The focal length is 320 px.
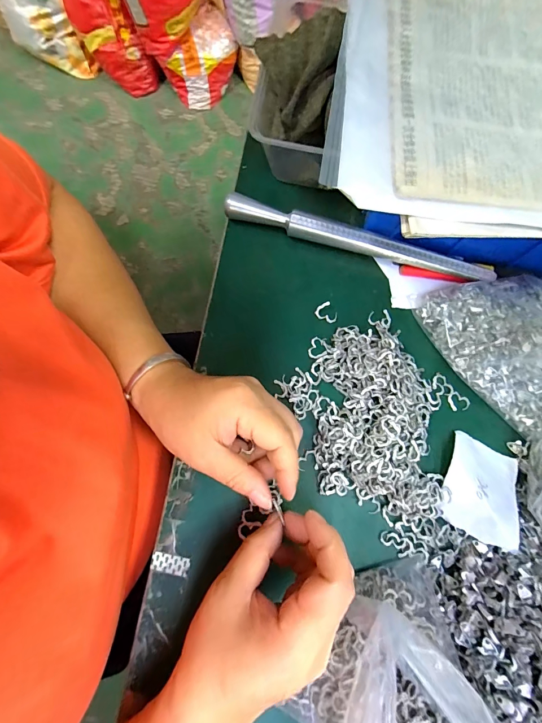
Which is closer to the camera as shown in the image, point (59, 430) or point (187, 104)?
point (59, 430)

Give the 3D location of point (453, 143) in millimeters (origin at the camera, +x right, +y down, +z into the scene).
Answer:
(116, -139, 206)

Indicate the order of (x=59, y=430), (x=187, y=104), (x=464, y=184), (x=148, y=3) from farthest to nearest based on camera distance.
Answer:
(x=187, y=104) → (x=148, y=3) → (x=464, y=184) → (x=59, y=430)

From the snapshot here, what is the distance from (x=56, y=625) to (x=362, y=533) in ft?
0.653

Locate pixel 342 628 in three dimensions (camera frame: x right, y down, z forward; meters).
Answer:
(0.048, 0.178, 0.217)

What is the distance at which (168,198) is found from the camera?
1154 millimetres

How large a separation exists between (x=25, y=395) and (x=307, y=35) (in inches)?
12.67

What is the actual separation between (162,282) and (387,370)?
0.976 m

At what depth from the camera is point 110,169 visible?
3.926ft

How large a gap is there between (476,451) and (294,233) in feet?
0.779

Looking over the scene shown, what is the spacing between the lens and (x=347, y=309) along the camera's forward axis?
0.287 metres

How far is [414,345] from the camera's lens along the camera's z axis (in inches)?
11.21

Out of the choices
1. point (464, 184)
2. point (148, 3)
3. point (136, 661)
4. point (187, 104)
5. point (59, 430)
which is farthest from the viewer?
point (187, 104)

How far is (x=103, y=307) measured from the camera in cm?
23.6

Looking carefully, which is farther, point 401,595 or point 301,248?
point 301,248

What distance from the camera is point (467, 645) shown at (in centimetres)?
21.9

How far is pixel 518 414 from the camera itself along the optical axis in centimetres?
26.4

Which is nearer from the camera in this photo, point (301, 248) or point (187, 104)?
point (301, 248)

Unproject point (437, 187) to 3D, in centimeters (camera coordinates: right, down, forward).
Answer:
(10.3, -10.8, 20.1)

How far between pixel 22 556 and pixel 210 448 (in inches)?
4.01

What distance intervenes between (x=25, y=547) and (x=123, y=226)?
46.60 inches

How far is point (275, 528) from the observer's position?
0.209 metres

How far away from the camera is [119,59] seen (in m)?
1.167
